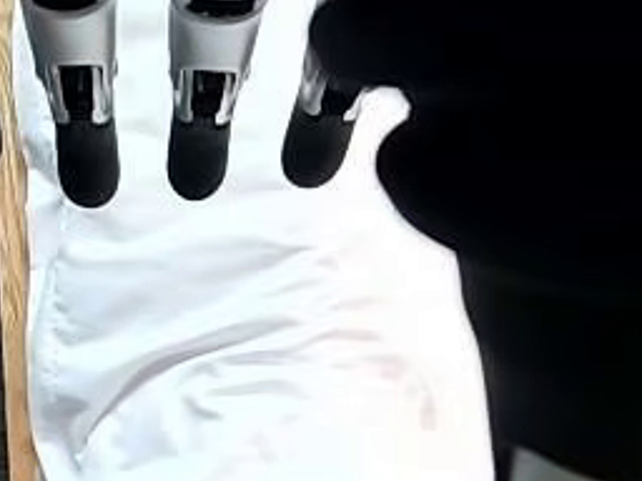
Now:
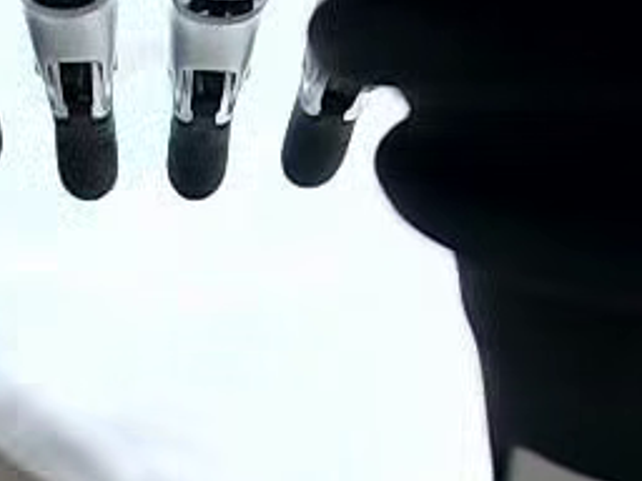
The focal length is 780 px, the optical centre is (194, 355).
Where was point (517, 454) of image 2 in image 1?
on the gripper
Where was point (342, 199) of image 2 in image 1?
out of view
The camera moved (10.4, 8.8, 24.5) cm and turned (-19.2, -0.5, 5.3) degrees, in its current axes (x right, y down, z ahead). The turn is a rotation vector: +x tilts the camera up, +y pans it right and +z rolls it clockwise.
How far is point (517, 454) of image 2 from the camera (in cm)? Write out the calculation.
Match in image 1: it moves with the camera, so can't triangulate
Depth by eye ≈ 7.6 cm
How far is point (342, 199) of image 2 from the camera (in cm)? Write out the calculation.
Match in image 1: out of view, so can't triangulate
Depth by eye ≈ 33.2 cm
